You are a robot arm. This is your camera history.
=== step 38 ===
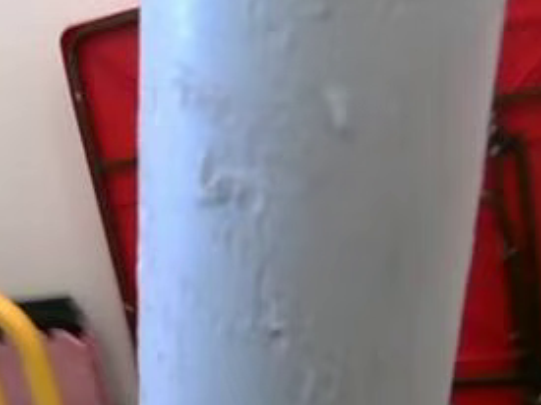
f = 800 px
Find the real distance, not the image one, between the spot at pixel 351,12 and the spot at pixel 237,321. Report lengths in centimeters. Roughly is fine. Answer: 2 cm.
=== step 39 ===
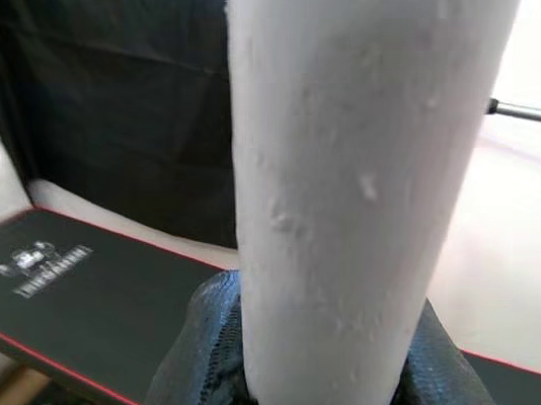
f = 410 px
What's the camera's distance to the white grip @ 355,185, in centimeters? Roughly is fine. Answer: 5 cm.
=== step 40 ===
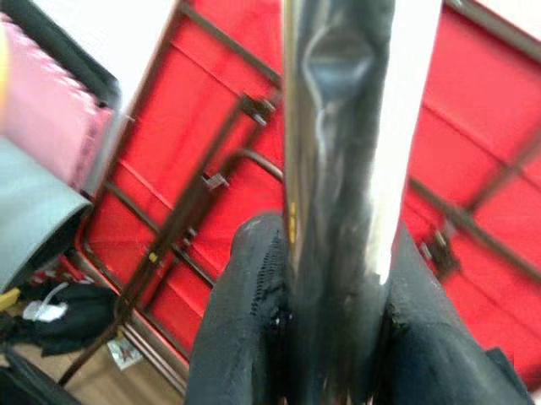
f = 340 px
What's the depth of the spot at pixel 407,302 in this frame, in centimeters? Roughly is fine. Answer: 6 cm.
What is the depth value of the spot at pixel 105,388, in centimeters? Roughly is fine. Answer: 94 cm.
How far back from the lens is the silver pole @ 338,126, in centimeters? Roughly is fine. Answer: 5 cm.
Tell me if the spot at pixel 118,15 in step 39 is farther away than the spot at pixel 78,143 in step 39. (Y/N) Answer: N.
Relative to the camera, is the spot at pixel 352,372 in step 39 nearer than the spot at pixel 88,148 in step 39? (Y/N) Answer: Y.
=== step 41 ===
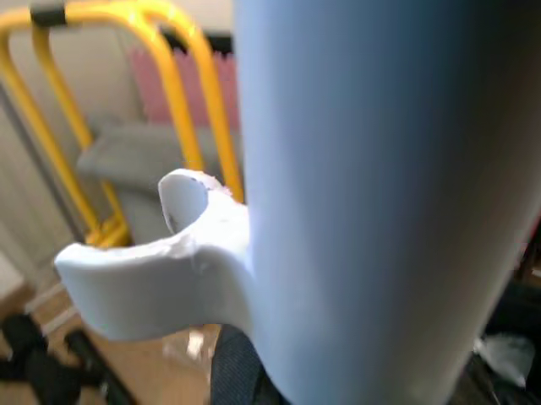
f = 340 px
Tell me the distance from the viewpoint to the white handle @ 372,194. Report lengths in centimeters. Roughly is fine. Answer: 7 cm.
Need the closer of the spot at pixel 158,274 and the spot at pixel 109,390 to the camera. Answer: The spot at pixel 158,274.
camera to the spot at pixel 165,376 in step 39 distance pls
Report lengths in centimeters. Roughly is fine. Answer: 6 cm.
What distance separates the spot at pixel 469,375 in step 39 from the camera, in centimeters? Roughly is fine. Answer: 6 cm.
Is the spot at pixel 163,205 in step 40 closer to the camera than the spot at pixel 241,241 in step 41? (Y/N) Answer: N.
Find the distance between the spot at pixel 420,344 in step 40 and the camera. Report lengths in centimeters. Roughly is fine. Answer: 6 cm.
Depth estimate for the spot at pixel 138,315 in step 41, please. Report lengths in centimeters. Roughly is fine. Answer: 6 cm.
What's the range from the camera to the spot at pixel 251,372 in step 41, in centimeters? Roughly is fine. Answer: 7 cm.
